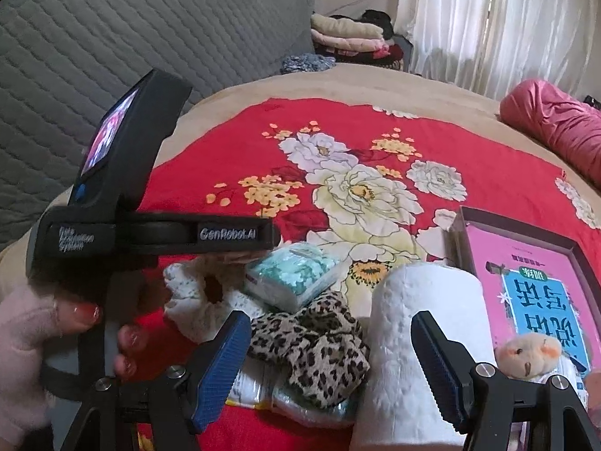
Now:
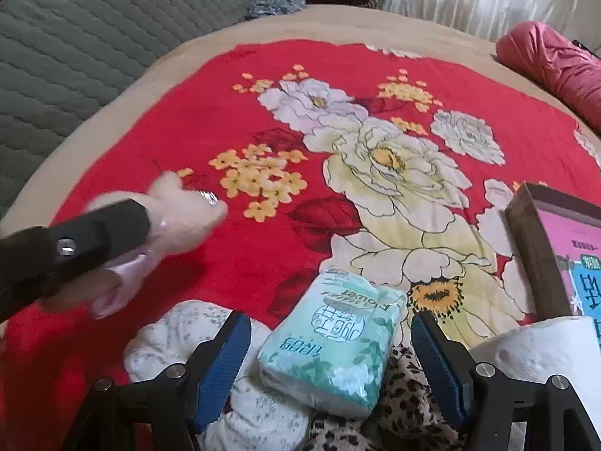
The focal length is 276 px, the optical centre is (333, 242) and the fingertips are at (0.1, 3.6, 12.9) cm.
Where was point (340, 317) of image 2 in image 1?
[294, 256]
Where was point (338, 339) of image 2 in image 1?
[289, 262]
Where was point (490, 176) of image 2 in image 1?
[444, 207]
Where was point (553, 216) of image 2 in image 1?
[492, 235]
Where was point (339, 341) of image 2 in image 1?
[290, 263]
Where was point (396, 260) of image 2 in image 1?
[346, 247]
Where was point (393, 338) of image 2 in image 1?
[326, 277]
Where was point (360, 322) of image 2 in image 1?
[305, 260]
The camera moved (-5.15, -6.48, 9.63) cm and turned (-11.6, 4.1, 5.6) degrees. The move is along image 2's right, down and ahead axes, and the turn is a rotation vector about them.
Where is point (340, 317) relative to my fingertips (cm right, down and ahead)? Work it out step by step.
Match in image 1: (294, 256)
Lens distortion: small
With the camera's turn undone = (294, 256) rotated by (11.6, -4.1, -5.6) degrees = (272, 205)
Disparity in y = 205 - 317 = -112 px
Pixels from centre = 205 - 242 = -37 px
Depth = (focal length * move down - pixels from centre * move ahead) / disparity = (276 * (-6.48) - (-37) * 9.63) / (-112) = (-1788.48 - (-356.31)) / (-112) = -1432.17 / (-112) = 12.8 cm
Right of the camera = (x - centre x) * depth / focal length = (340 - 333) * 12.8 / 276 = 0.3 cm
Down from the camera = (y - centre y) * depth / focal length = (317 - 242) * 12.8 / 276 = 3.5 cm
Offset = (right, down, depth) - fingertips = (0.3, 3.5, 12.8) - (0.1, 3.6, 12.9) = (0.2, -0.1, -0.1) cm
Between the fingers? yes
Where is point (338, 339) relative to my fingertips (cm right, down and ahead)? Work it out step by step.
Match in image 1: (289, 262)
Lens distortion: small
With the camera's turn undone = (289, 262) rotated by (11.6, -4.1, -5.6) degrees = (268, 211)
Disparity in y = 211 - 339 = -128 px
Pixels from centre = 211 - 242 = -31 px
Depth = (focal length * move down - pixels from centre * move ahead) / disparity = (276 * (-6.48) - (-31) * 9.63) / (-128) = (-1788.48 - (-298.53)) / (-128) = -1489.95 / (-128) = 11.6 cm
Right of the camera ~ 0.2 cm
Down from the camera ~ 4.3 cm
Offset = (right, down, depth) - fingertips = (0.2, 4.3, 11.6) - (0.1, 3.6, 12.9) = (0.1, 0.7, -1.3) cm
Between the fingers? yes
